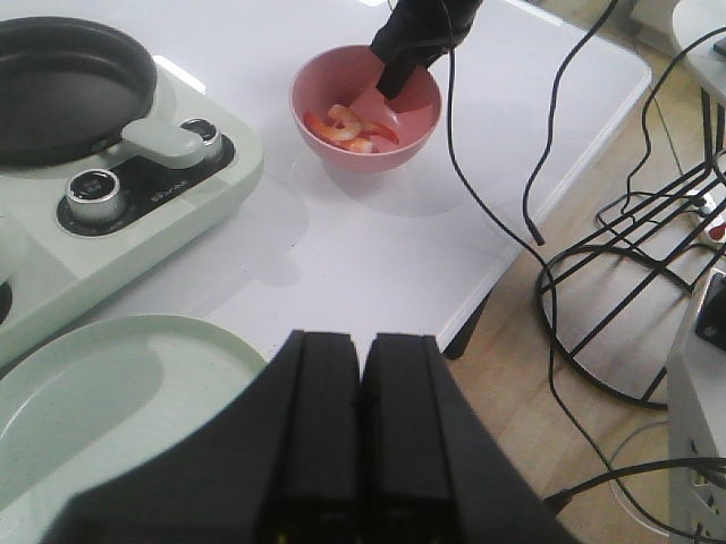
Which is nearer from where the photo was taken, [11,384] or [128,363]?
[11,384]

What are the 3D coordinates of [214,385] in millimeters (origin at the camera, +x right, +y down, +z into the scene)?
(-98, 92, 368)

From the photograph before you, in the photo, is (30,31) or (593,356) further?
(593,356)

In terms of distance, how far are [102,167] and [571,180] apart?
0.427 m

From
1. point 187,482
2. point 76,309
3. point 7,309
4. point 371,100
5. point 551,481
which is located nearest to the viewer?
point 187,482

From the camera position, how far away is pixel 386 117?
54.6 cm

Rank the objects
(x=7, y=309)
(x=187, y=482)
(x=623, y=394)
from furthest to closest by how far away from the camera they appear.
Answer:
(x=623, y=394), (x=7, y=309), (x=187, y=482)

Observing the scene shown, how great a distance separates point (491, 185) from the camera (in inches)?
21.22

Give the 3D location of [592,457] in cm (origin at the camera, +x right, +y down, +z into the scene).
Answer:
(52.3, 48.2, 128.3)

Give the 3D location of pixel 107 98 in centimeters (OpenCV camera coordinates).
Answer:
(-20.7, -12.0, 45.2)

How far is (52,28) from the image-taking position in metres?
0.470

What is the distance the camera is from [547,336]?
58.01 inches

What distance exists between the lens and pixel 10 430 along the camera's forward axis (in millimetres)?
330

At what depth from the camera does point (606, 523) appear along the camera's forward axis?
3.886 feet

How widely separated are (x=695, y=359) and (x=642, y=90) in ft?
1.204

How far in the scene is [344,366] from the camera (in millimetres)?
102

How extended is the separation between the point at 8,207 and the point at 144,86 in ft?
0.477

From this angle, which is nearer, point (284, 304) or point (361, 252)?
point (284, 304)

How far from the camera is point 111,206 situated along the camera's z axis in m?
0.362

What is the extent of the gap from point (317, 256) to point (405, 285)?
0.076 meters

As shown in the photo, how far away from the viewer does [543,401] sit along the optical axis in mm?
1354

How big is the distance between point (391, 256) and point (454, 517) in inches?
15.71

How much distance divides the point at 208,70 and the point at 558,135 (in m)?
0.381
